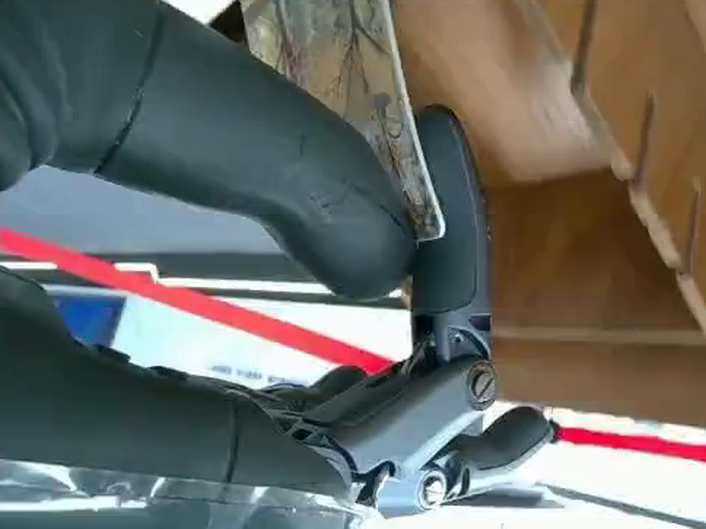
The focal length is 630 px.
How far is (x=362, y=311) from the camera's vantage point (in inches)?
145.08

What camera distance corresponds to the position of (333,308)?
3864mm

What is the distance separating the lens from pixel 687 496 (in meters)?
3.164

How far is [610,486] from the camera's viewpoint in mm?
3475

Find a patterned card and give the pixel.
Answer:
(336, 34)

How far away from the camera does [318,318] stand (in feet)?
12.938

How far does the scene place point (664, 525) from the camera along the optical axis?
316.8cm
